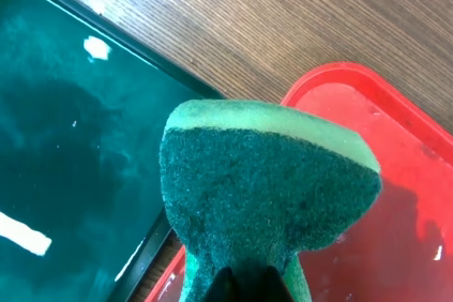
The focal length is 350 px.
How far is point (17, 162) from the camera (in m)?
0.246
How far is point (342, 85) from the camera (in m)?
0.268
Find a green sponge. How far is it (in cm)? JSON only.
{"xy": [272, 172], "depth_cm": 9.4}
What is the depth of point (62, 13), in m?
0.231
